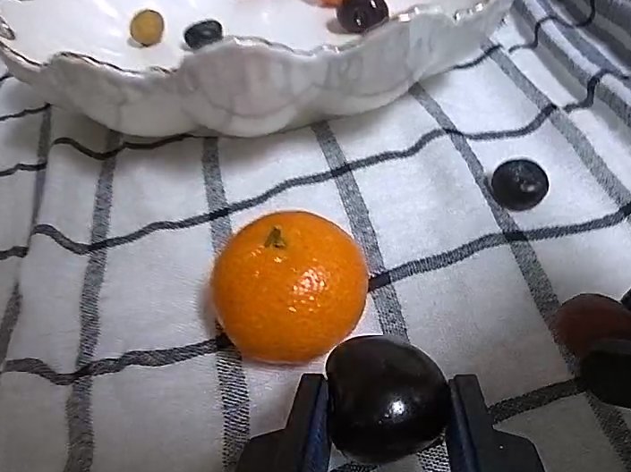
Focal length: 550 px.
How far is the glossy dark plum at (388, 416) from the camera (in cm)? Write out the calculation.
Physical size: about 2.8 cm
Edges: (387, 337), (389, 462)
Apparent size = sqrt((389 - 387)^2 + (462 - 337)^2) = 125 px
Depth = focal length * physical size / apparent size = 550 * 2.8 / 125 = 12.3 cm
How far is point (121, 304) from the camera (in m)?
0.182
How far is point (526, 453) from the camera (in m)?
0.093
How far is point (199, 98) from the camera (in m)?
0.184
